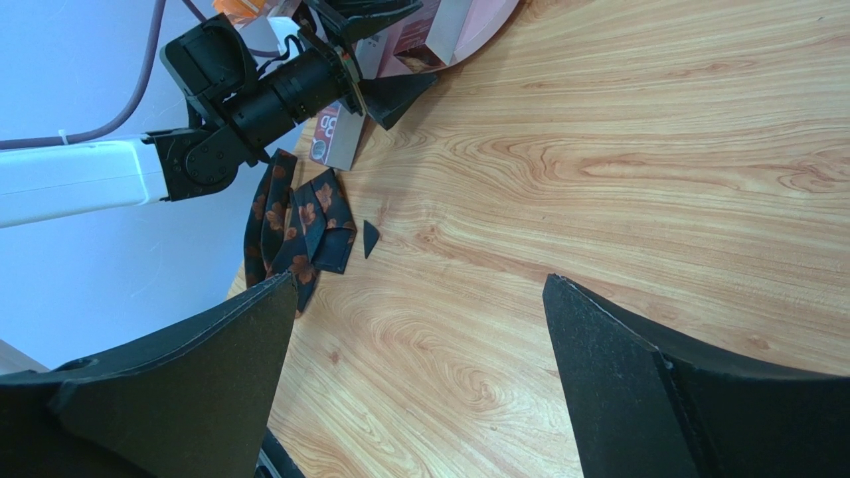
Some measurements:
How far ahead, along the approach direction, is the small black triangle at <370, 231> from the gripper fingers? Tell me briefly.
About 24.6 centimeters.
Should the TCP slide left or right to align with the small black triangle at <370, 231>? Tell me briefly.
Confirmed: left.
